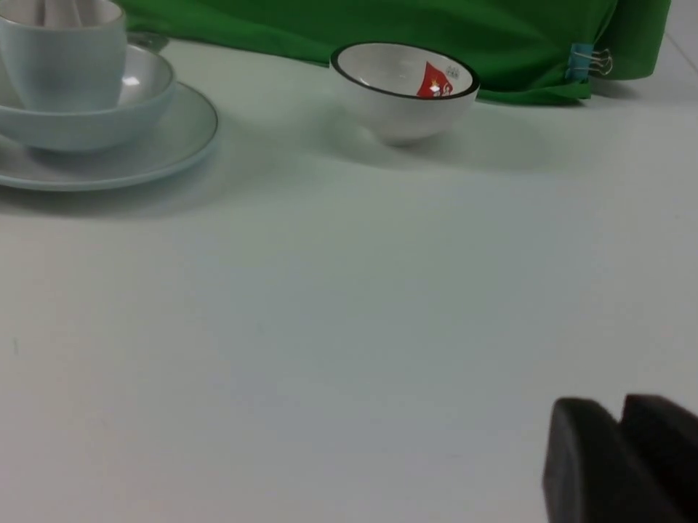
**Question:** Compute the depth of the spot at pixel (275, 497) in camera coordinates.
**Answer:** 26.1 centimeters

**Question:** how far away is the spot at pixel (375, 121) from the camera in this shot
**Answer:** 47.8 centimeters

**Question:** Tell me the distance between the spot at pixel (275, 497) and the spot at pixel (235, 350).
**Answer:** 8.4 centimeters

